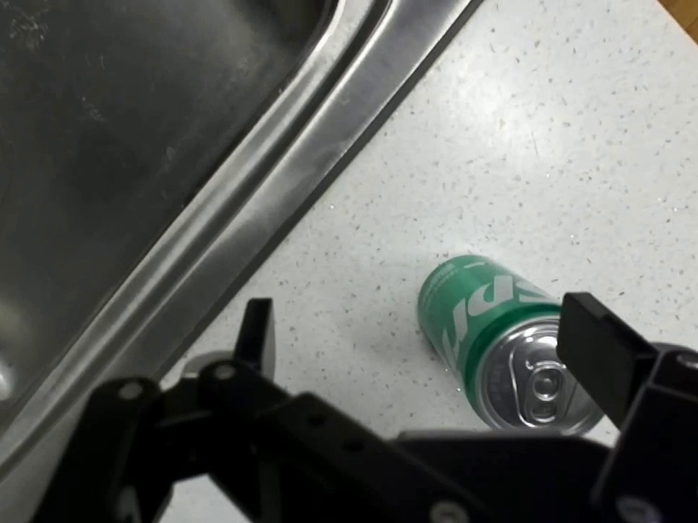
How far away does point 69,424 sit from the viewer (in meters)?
0.298

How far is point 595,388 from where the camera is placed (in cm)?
14.6

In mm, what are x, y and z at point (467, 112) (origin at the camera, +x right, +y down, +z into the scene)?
(64, -82, 297)

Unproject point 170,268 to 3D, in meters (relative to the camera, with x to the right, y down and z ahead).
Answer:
(-0.099, 0.004, 0.290)

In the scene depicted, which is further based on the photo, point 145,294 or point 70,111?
point 70,111

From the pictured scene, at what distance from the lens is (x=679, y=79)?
31.2 cm

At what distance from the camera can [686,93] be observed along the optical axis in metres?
0.314

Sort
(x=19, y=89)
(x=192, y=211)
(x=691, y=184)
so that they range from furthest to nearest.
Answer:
(x=19, y=89) → (x=691, y=184) → (x=192, y=211)

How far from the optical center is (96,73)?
382mm

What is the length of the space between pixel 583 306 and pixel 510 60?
0.619 ft

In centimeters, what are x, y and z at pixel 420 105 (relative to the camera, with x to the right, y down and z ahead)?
(3.8, -8.4, 29.1)

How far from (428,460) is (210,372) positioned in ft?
0.163

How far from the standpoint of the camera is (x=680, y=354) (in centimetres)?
12.7

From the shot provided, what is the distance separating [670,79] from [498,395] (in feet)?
0.712

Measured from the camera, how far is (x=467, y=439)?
99mm

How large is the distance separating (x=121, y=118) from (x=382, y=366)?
10.37 inches

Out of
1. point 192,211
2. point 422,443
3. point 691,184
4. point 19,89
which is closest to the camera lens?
point 422,443

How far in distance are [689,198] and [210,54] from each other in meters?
0.326

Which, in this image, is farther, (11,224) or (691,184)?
(11,224)

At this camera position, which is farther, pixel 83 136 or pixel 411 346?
pixel 83 136

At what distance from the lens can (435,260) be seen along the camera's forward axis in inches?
12.32

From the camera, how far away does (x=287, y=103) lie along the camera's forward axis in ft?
0.900

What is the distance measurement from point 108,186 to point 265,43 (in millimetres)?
160
